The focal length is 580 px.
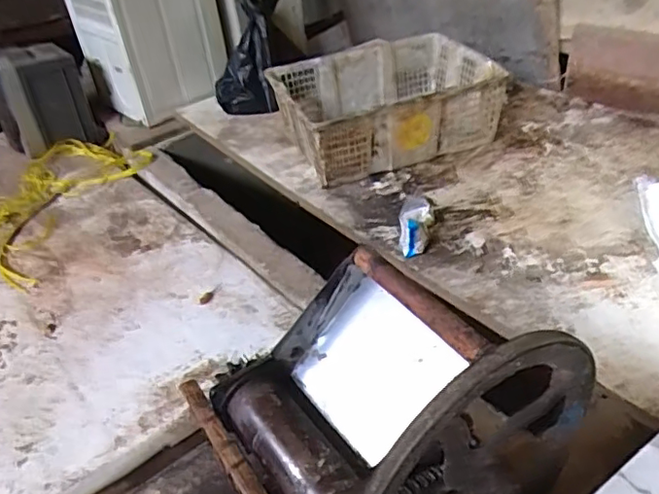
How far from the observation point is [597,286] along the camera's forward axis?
0.94m

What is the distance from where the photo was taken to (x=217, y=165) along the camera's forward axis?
155.7 centimetres

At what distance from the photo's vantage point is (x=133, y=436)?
83.5 centimetres

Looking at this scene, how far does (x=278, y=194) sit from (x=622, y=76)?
870mm

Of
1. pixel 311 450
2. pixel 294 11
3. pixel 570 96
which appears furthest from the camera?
pixel 294 11

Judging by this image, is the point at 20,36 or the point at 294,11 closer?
the point at 294,11

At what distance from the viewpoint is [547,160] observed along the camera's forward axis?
1258 millimetres

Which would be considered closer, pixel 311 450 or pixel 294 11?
pixel 311 450

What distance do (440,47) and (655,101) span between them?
0.52m

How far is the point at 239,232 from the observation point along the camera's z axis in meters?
1.21

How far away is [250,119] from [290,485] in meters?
1.19

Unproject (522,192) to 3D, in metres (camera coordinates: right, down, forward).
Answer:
(0.388, -0.111, 1.174)

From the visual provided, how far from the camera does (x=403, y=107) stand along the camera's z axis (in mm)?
1192

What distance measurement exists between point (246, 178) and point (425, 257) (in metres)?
0.58

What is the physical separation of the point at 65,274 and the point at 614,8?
4.412ft

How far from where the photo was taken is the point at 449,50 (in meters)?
1.44

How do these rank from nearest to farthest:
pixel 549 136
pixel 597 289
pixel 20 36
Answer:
pixel 597 289, pixel 549 136, pixel 20 36

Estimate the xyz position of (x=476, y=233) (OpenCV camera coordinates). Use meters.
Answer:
(0.274, -0.024, 1.086)

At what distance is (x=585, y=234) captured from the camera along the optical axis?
1048 millimetres

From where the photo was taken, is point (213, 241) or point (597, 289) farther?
point (213, 241)

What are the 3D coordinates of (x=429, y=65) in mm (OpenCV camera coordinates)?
(262, -477, 1533)

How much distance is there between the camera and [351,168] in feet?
4.13

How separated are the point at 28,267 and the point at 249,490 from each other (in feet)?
3.00
